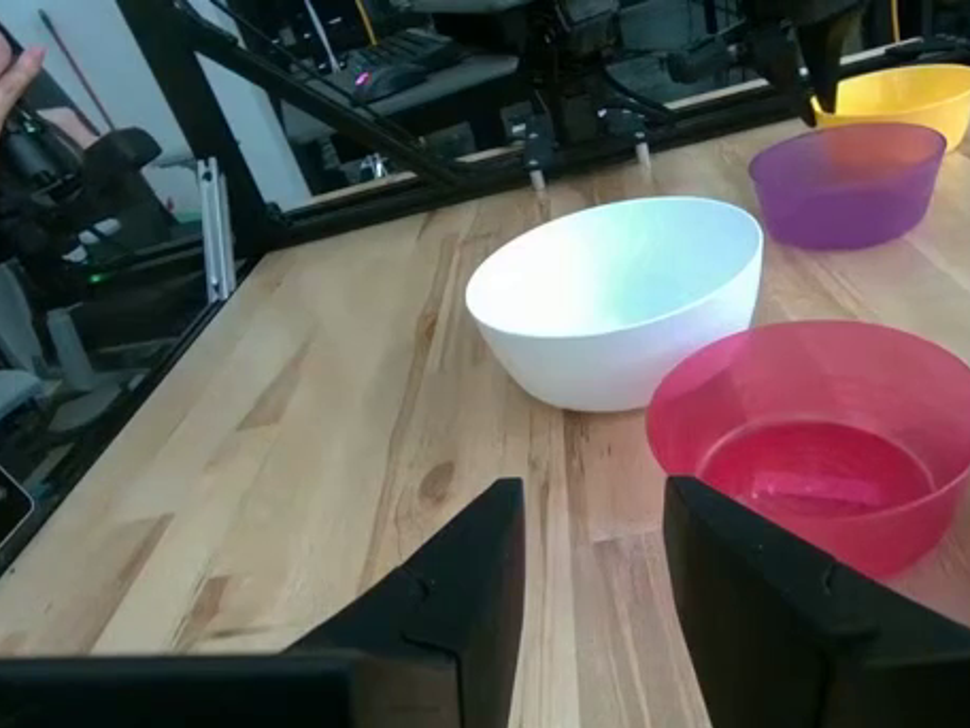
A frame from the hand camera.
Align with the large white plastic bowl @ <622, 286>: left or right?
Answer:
For alignment with the large white plastic bowl @ <622, 286>, the direction of travel is right.
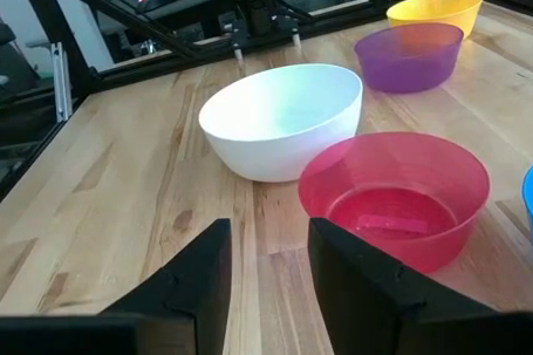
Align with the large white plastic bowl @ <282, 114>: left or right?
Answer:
For alignment with the large white plastic bowl @ <282, 114>, the direction of travel is right.
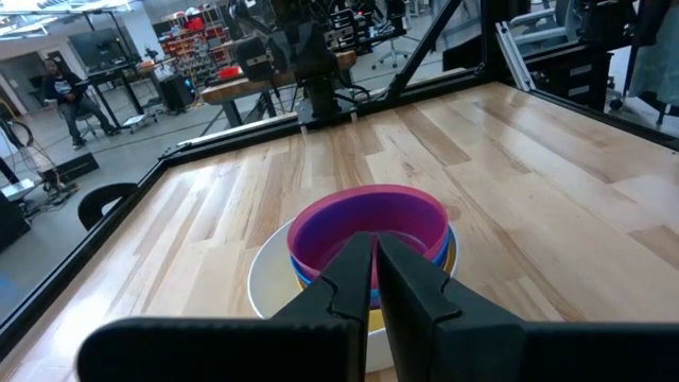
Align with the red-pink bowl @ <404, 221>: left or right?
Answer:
For alignment with the red-pink bowl @ <404, 221>, the direction of travel is right.
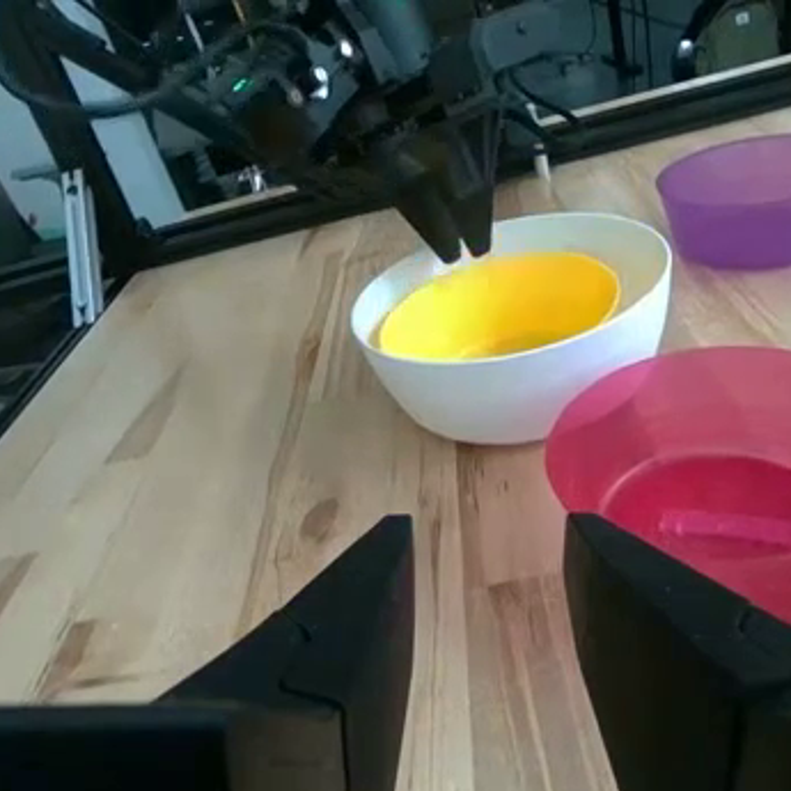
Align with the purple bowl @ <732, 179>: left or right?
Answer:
For alignment with the purple bowl @ <732, 179>, the direction of travel is right.
